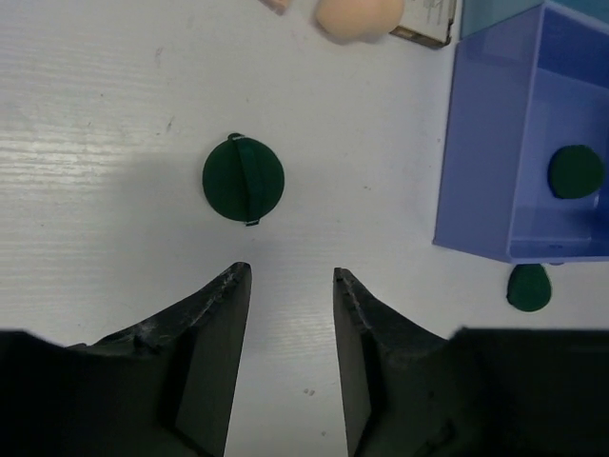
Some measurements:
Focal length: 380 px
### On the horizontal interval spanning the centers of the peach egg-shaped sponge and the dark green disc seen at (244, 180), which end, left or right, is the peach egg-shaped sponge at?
Right.

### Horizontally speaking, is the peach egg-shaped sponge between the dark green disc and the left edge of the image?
No.

